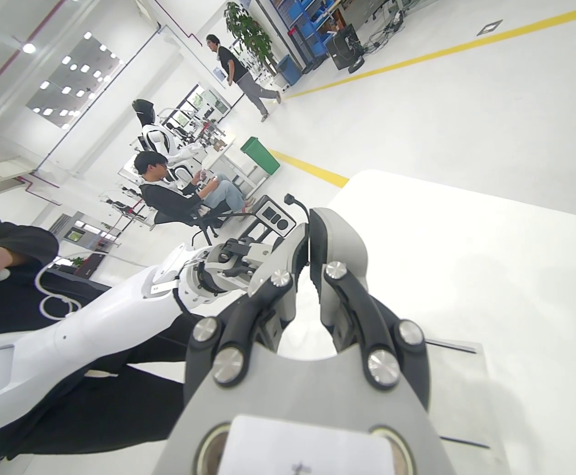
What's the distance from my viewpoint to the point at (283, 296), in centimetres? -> About 8.4 cm.
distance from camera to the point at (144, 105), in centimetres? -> About 220.7 cm.
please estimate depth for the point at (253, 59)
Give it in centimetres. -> About 452.2 cm.
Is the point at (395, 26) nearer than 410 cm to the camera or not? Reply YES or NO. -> YES.
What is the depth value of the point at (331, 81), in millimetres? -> About 3094 mm.
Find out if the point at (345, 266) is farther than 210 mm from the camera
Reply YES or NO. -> NO.
